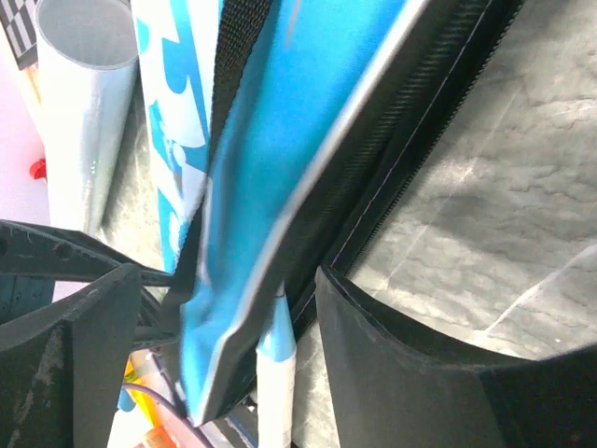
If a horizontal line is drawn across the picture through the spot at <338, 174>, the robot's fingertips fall below it.
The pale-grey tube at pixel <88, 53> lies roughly 190 mm from the fingertips.
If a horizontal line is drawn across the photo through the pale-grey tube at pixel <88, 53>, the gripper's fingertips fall below it.
